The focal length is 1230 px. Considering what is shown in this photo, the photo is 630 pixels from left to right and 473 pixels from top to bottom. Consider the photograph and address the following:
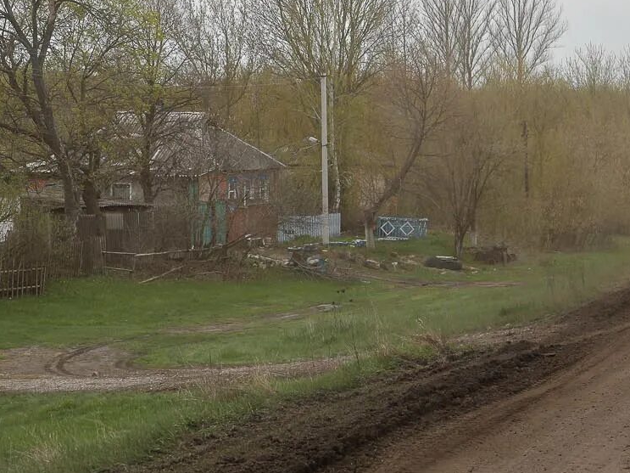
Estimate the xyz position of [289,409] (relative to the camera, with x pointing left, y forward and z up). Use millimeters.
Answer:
(267, 12943, -1786)

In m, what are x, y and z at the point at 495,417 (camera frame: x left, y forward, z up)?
(-1.81, 12.57, -1.80)

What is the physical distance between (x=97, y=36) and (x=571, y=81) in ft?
106

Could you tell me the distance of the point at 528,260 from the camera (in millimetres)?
50147

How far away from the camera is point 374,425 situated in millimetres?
11874

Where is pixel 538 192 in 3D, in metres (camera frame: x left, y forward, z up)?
(-9.12, 50.45, 1.83)

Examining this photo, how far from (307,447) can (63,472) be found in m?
2.15

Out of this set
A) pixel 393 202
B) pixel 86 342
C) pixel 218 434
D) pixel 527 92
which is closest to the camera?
pixel 218 434

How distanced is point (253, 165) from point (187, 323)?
2667 cm

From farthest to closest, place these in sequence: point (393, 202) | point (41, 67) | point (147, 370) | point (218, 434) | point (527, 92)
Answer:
point (393, 202) → point (527, 92) → point (41, 67) → point (147, 370) → point (218, 434)

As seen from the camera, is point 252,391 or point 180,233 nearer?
point 252,391

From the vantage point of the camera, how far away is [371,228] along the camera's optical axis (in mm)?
58545

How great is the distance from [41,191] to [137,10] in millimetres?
8022

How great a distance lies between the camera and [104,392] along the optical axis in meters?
17.9

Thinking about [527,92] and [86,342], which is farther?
[527,92]

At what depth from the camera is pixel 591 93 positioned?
213ft

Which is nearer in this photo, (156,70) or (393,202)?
(156,70)

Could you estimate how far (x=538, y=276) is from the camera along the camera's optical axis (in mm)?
38390

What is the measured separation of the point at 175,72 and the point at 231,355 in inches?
1106

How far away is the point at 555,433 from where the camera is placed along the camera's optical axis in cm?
1183

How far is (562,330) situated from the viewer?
21.1 m

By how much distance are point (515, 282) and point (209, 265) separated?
11.6 meters

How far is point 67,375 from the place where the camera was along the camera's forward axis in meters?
22.5
